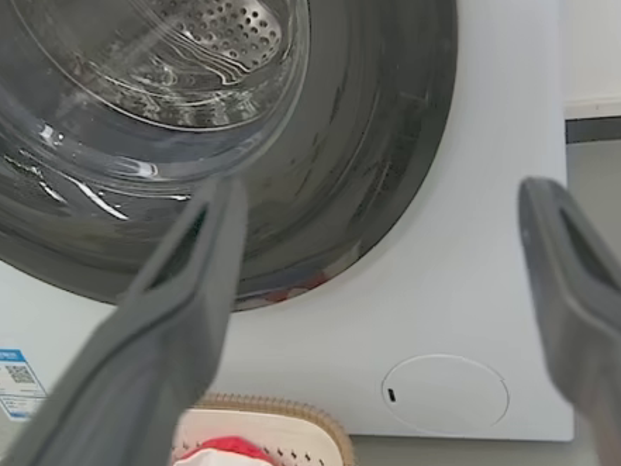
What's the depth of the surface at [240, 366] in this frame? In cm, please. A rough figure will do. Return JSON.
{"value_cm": 67}
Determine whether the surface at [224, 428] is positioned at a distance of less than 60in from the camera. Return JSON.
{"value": true}
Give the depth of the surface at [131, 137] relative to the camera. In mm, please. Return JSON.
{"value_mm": 606}
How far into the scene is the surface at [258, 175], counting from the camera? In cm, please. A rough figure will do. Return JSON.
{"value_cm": 51}
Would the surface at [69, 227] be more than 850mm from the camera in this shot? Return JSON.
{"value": false}
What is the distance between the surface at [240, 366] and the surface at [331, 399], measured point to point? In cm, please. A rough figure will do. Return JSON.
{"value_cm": 9}
